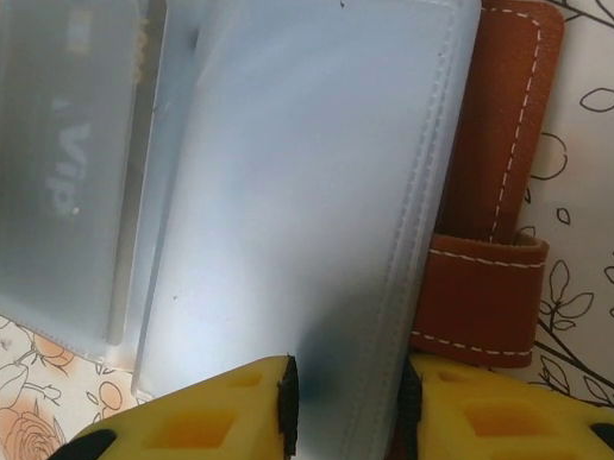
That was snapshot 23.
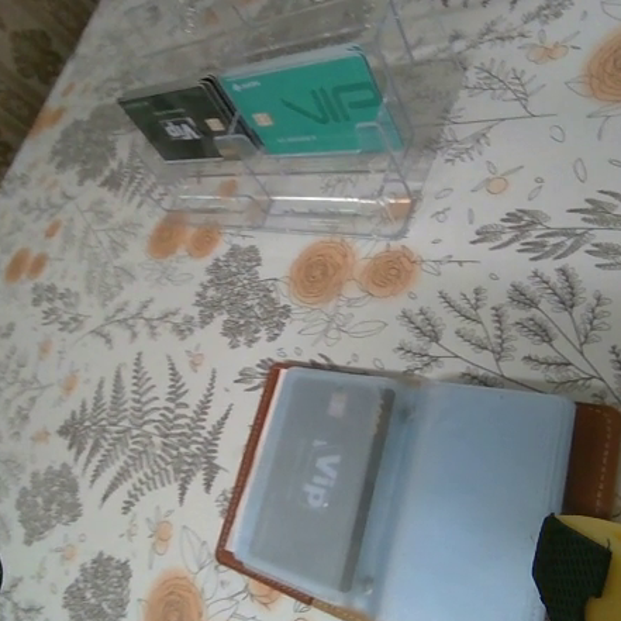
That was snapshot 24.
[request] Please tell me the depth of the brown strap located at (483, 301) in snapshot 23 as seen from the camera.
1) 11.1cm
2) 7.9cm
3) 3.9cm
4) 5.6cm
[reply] 2
